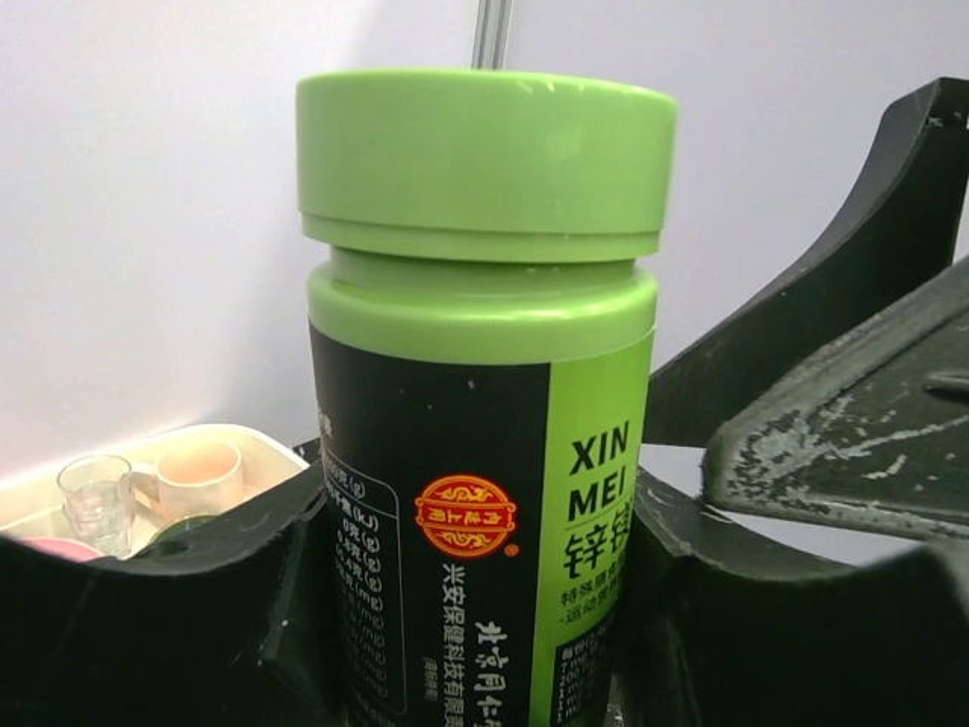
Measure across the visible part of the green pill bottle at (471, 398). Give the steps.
True size ≈ 4.5 cm
Endpoints: (318, 398), (645, 398)
Size in pixels = 645 - 318 = 327 px
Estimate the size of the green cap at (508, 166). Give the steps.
True size ≈ 4.6 cm
Endpoints: (299, 158), (669, 173)
Size in pixels = √((669 - 299)² + (173 - 158)²) = 370 px
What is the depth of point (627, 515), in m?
0.090
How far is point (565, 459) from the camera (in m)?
0.074
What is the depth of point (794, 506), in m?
0.087
